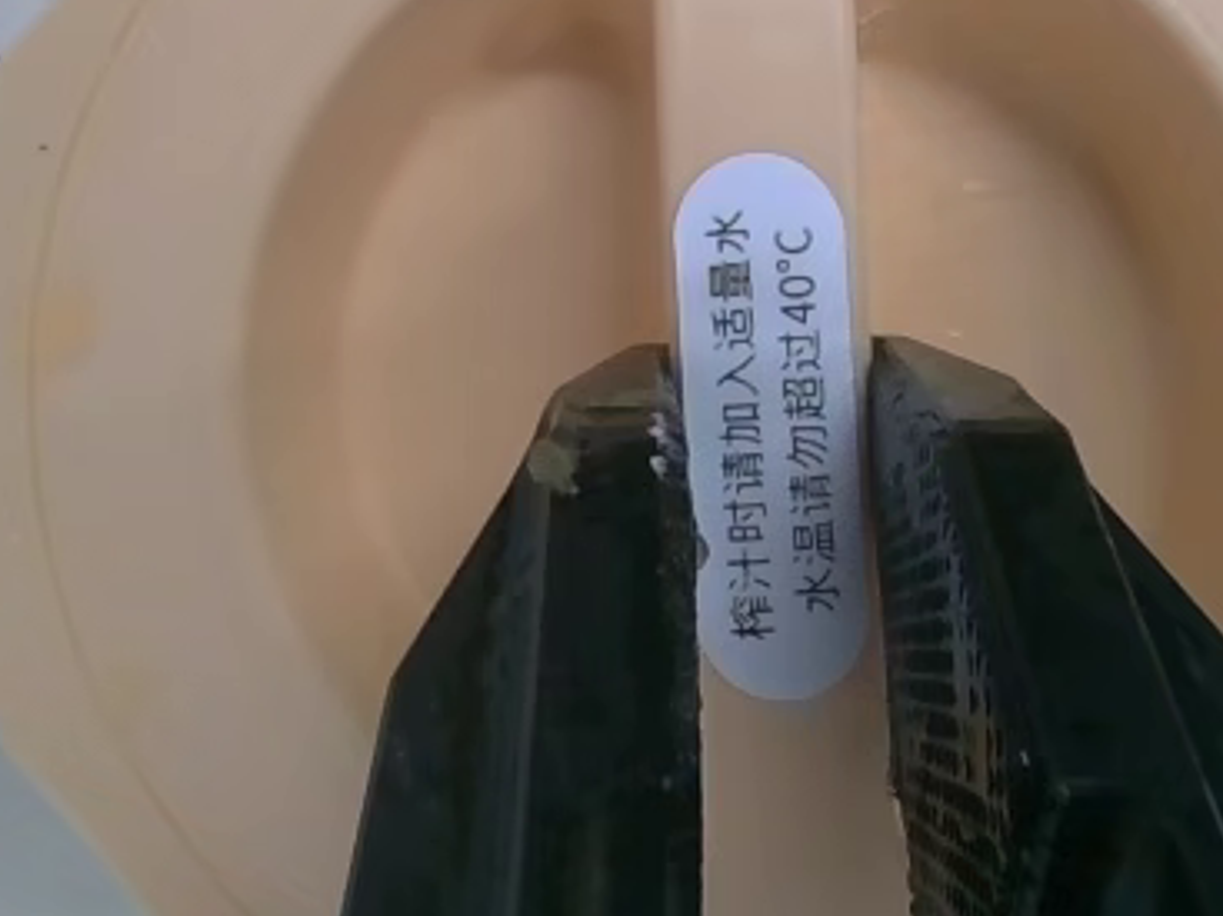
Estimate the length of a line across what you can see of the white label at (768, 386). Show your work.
True size ≈ 4.1 cm
Endpoints: (752, 154), (790, 696)
Size in pixels = √((790 − 752)² + (696 − 154)²) = 543 px
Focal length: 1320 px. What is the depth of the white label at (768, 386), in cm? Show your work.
Depth = focal length × true size / size in pixels = 1320 × 4.1 / 543 = 10.0 cm
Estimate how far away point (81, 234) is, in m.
0.108
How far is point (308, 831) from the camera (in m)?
0.101
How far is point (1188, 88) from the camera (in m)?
0.108
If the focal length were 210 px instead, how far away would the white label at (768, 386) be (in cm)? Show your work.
Depth = focal length × true size / size in pixels = 210 × 4.1 / 543 = 1.6 cm
